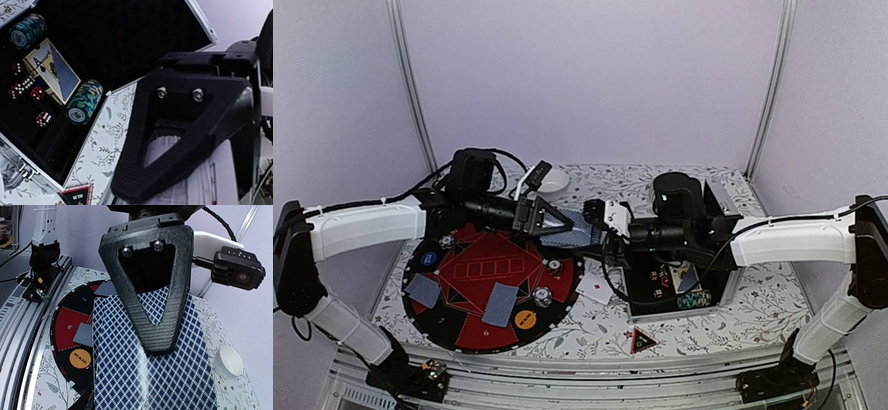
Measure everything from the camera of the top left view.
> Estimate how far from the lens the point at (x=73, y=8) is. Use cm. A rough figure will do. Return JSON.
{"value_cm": 39}
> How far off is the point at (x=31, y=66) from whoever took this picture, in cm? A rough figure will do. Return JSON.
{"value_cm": 35}
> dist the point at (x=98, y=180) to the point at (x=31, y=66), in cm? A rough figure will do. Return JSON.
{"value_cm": 21}
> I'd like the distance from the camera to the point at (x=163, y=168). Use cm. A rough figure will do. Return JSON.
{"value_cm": 10}
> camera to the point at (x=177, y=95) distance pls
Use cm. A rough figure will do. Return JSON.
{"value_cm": 14}
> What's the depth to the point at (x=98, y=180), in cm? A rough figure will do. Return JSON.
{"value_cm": 42}
